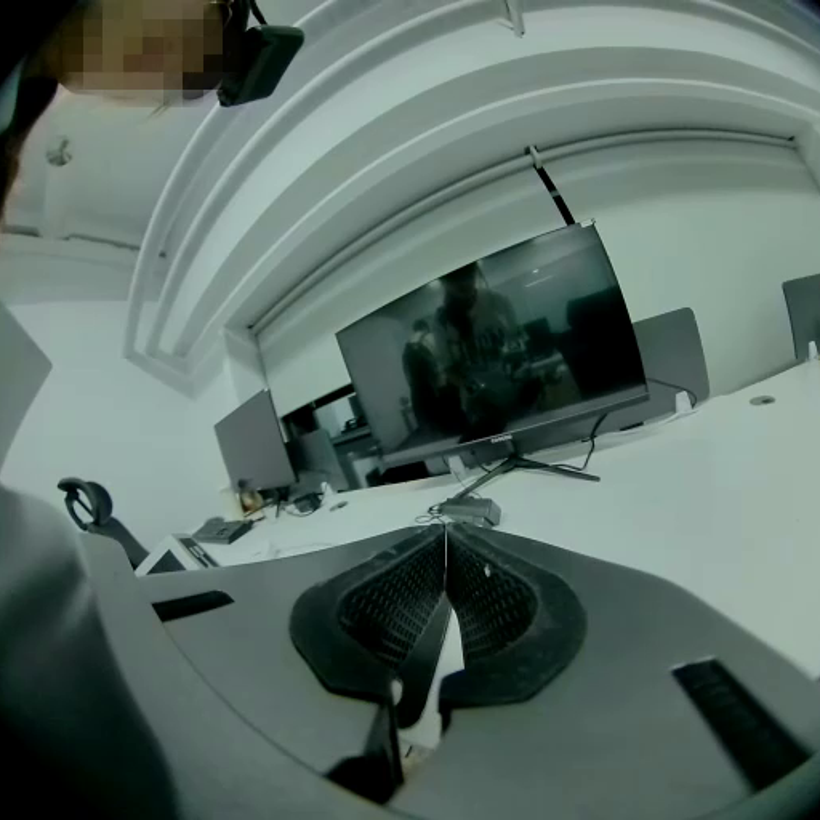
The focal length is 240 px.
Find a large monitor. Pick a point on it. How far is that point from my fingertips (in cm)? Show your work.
Where the fingertips would meet: pixel (430, 521), depth ≈ 10.7 cm
Large monitor: pixel (521, 340), depth ≈ 42.5 cm
Ahead = object depth - fingertip depth = 42.5 - 10.7 = 31.8 cm
Right of the fingertips ≈ 14.8 cm
Down from the fingertips ≈ -18.0 cm
Total distance = √(ahead² + right² + down²) = √(31.8² + 14.8² + (-18.0)²) = 39.4 cm
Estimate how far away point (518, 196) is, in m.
0.70
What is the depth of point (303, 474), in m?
0.87
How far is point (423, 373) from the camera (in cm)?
49.9
